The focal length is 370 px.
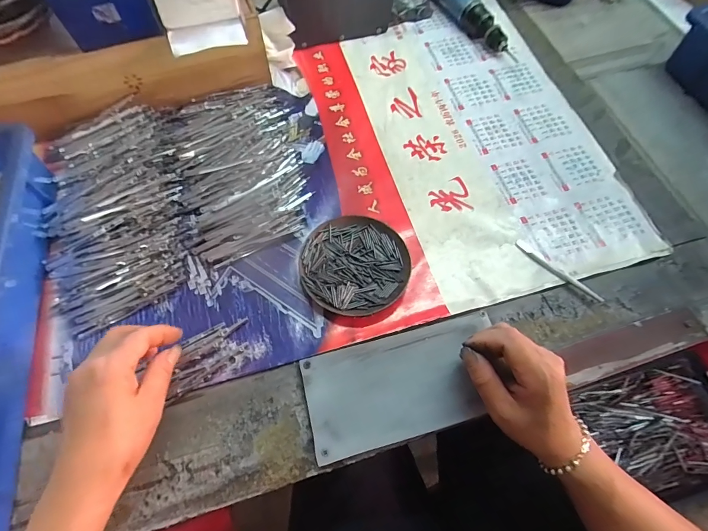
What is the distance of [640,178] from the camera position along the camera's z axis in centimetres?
48.1

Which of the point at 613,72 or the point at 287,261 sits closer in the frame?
the point at 287,261

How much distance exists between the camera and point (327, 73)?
54.7cm

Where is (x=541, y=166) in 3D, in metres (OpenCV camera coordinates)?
(0.244, -0.129, 0.485)

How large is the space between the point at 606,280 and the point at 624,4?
0.571 m

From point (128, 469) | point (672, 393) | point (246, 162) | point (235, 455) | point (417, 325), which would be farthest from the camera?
point (672, 393)

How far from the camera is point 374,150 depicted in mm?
491

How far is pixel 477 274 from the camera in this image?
412 millimetres

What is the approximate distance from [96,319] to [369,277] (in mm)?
284

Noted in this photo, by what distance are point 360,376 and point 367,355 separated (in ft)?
0.068

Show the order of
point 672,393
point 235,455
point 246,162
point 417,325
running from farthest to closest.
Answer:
point 672,393 > point 246,162 > point 417,325 > point 235,455

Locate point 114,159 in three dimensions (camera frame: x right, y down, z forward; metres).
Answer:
(-0.278, -0.123, 0.433)

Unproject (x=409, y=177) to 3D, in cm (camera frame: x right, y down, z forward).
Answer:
(7.0, -11.1, 47.3)

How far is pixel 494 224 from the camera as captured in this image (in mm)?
443

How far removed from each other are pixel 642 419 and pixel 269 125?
3.604 ft

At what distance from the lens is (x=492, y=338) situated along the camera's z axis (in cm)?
30.4

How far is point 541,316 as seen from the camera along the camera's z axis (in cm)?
39.1

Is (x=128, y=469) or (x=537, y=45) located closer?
(x=128, y=469)

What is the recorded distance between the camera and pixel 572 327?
0.387 m

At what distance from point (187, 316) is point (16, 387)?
0.518 feet

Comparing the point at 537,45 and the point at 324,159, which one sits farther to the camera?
the point at 537,45

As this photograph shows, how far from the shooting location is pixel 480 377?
12.17 inches

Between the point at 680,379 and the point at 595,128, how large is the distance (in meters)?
0.804
